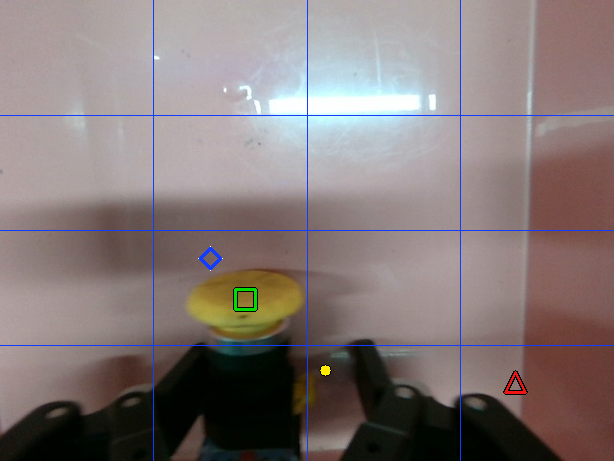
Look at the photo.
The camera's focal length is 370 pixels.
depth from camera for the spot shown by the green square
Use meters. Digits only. 0.123
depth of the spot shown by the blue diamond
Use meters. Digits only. 0.140
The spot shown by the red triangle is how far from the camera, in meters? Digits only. 0.147
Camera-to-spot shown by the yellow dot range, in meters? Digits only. 0.148
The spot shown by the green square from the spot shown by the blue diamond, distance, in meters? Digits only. 0.027
